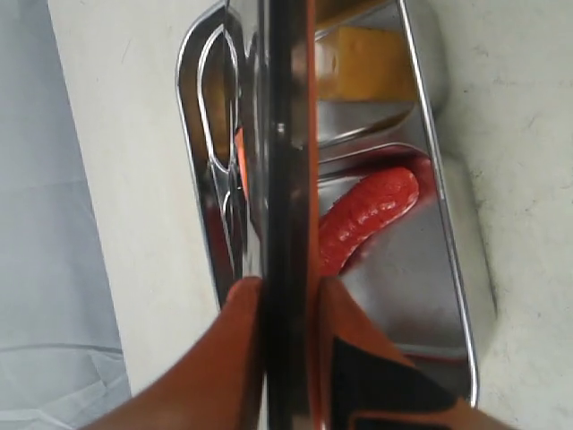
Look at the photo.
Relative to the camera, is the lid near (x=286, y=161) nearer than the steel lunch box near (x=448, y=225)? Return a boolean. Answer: True
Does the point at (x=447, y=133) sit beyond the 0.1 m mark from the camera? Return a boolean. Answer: True
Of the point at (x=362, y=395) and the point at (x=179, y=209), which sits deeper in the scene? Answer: The point at (x=179, y=209)
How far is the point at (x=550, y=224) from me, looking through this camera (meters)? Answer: 0.193 m
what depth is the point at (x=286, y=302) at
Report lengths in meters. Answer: 0.093 m
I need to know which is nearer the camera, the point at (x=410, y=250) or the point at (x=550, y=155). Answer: The point at (x=550, y=155)
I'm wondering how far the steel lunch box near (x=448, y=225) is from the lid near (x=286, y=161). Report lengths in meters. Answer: 0.156 m
